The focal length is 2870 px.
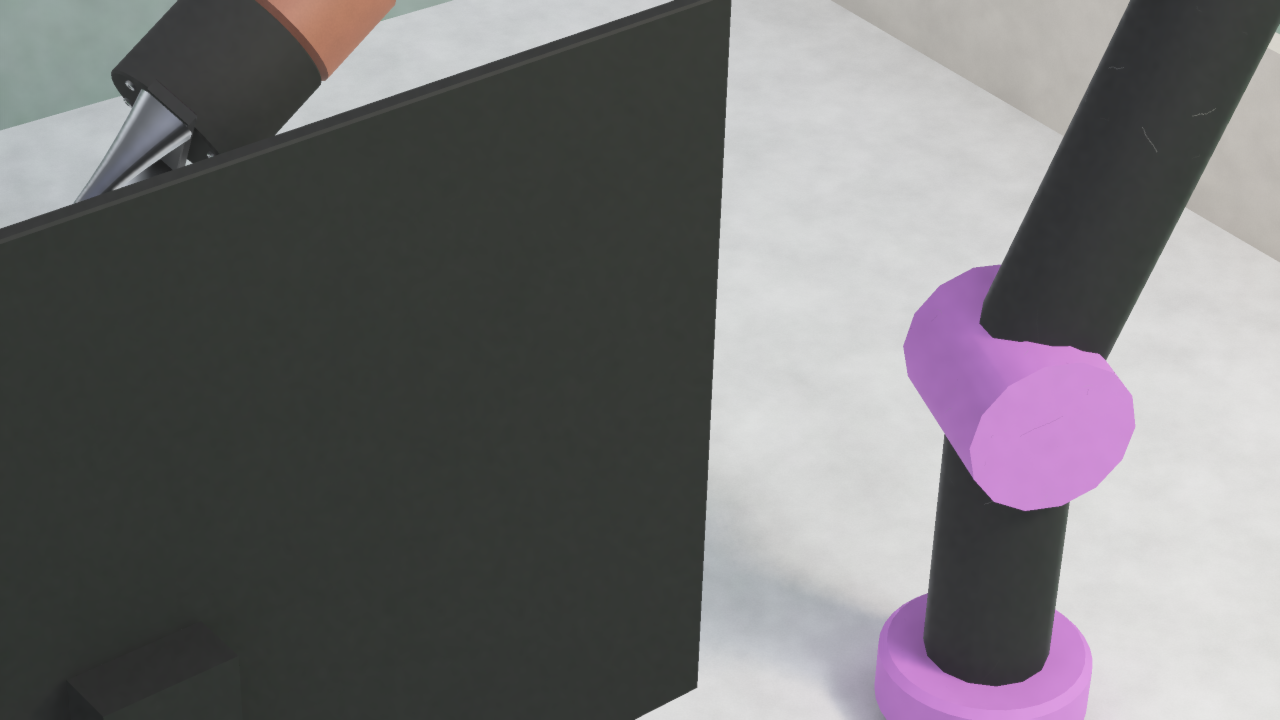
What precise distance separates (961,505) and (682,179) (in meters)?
0.320

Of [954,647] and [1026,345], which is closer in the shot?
[1026,345]

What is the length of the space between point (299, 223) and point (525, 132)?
0.097 meters

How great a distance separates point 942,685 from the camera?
4.594 feet

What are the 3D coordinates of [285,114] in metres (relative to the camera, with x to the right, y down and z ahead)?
(-0.146, -0.101, 1.185)

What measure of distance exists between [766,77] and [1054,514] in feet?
2.343

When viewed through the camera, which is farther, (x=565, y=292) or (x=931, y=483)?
(x=931, y=483)

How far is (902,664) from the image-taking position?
1.413 meters

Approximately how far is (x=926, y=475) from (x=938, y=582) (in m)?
0.223

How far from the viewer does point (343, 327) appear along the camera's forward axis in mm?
1018

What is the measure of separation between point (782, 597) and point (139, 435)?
596 mm

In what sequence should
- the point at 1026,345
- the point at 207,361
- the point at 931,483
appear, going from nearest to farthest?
the point at 207,361, the point at 1026,345, the point at 931,483

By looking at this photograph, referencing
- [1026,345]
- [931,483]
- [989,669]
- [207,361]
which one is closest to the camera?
[207,361]

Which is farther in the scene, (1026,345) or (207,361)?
(1026,345)

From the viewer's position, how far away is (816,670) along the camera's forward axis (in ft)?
4.798

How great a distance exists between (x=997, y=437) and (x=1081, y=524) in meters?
0.293

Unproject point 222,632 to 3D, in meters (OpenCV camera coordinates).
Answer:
(-0.152, 0.100, 1.048)

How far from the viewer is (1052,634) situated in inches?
56.54

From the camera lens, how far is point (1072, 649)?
1.427 metres

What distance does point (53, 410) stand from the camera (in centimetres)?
95.0

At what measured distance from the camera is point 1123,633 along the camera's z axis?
149.5 cm

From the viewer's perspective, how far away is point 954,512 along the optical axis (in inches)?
53.58

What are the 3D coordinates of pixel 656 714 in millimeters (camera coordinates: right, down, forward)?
(8, 177, 1430)
